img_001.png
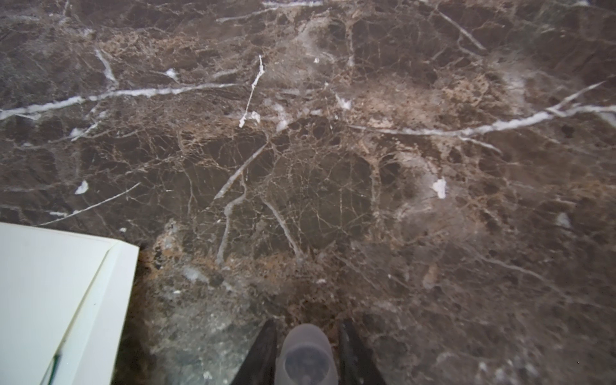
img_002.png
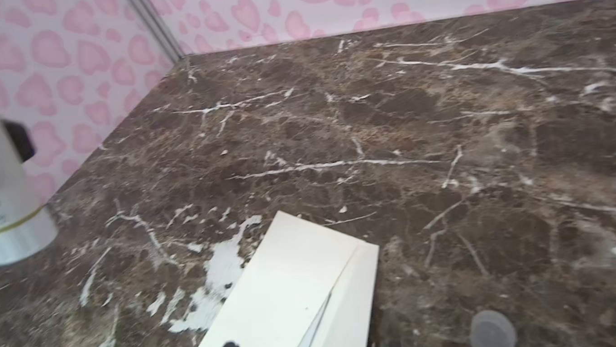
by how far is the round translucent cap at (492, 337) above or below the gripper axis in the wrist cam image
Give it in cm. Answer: 11.4 down
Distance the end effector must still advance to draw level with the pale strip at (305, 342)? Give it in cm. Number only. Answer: 10.4
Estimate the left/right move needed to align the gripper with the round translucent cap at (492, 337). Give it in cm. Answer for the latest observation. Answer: 13.3 to the right
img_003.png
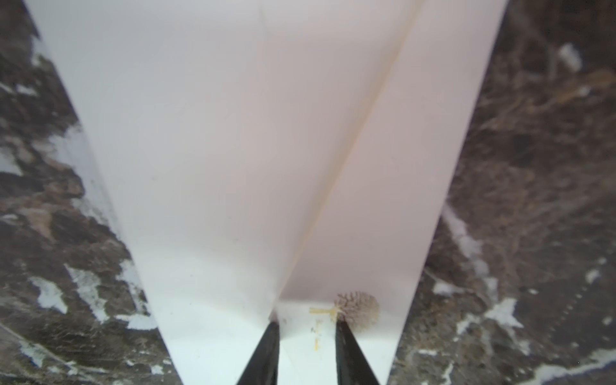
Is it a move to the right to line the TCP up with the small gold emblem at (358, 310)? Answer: yes
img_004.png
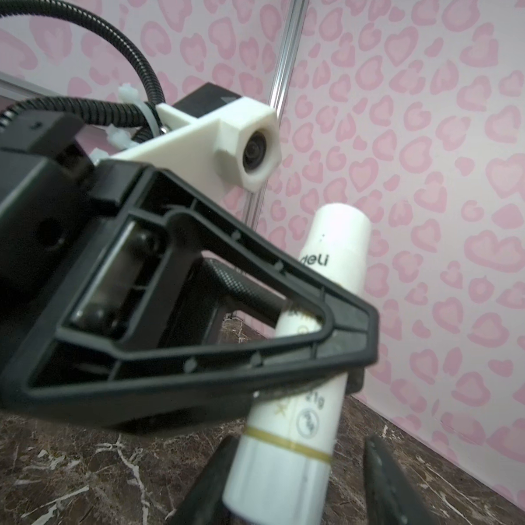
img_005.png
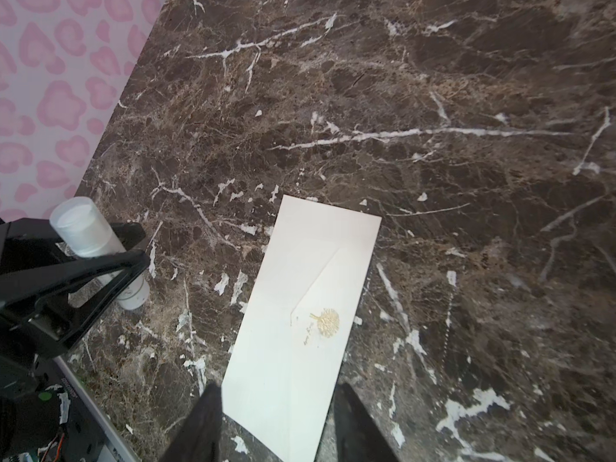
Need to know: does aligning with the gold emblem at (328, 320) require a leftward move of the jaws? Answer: no
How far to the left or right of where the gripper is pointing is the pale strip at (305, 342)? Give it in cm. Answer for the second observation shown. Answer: 0.1 to the right
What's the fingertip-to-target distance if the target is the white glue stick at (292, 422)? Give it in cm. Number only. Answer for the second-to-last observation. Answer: 2.5
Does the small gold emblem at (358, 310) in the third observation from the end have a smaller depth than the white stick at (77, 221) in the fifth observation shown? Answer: yes
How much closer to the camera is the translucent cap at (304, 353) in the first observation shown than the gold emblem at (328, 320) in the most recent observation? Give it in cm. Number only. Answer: 18.6
